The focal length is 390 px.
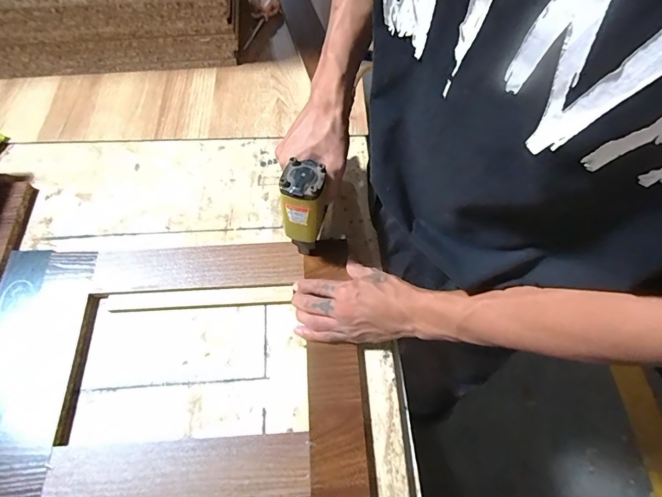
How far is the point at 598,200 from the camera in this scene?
0.223 m

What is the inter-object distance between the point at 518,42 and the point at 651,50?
63 mm

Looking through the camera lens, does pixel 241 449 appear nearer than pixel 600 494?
Yes

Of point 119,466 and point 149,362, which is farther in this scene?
point 149,362

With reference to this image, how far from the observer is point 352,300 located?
423 mm

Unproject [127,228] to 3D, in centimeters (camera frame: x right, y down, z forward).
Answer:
(-28.9, -2.8, 54.8)

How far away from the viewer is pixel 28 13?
0.581m

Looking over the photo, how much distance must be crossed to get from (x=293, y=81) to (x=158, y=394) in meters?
0.540

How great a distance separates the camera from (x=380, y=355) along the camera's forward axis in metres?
0.472

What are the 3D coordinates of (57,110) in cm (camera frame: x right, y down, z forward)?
(-45.8, -23.1, 64.8)

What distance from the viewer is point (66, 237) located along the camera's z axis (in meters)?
0.539

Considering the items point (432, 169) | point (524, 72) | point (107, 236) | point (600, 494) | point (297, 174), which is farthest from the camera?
point (600, 494)

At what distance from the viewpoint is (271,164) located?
1.978 feet

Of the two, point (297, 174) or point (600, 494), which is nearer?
point (297, 174)

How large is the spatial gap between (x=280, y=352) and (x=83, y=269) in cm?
27.4

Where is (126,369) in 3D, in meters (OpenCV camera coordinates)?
(-0.244, 0.144, 0.462)

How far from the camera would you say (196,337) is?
1.574 feet

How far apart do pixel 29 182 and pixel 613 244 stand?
2.332 feet

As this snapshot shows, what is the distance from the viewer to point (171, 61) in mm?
684

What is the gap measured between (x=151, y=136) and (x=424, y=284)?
1.604ft

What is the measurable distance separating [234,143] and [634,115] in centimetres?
55.1

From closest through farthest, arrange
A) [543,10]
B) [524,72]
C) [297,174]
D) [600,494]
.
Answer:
[543,10] < [524,72] < [297,174] < [600,494]

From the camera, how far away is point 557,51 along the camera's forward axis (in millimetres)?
171
